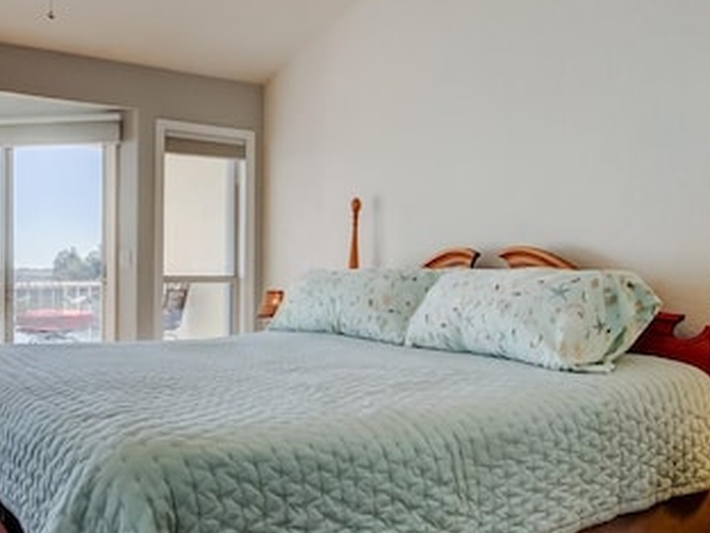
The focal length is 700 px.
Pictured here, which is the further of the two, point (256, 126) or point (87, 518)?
point (256, 126)

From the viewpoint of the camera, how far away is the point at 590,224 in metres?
2.95

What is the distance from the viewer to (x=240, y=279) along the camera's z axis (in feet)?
15.0

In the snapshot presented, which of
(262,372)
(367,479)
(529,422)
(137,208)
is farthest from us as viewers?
(137,208)

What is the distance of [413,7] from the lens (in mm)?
3647

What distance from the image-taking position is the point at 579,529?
6.10 ft

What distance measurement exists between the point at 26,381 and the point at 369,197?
2.42 metres

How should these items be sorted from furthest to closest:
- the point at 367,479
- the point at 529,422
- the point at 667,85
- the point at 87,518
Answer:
the point at 667,85
the point at 529,422
the point at 367,479
the point at 87,518

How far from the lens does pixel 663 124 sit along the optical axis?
9.01ft

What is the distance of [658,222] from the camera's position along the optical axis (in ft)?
9.06

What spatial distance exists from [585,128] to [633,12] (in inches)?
17.4

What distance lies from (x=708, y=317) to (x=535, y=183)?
0.85 meters

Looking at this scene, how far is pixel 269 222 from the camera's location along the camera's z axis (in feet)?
15.0

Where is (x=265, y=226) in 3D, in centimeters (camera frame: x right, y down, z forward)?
(-61, -26, 460)

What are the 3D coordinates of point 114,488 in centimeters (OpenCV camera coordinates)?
(-40, 37, 111)

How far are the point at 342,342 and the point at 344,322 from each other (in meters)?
0.23

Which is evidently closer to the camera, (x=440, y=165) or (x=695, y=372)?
(x=695, y=372)

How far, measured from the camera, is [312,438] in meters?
1.38

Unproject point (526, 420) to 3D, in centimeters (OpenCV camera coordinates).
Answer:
(40, 37, 176)

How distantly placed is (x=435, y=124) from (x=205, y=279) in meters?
1.81

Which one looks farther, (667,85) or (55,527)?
(667,85)

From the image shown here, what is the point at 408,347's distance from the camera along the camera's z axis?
9.17ft

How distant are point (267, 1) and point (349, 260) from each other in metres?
1.47
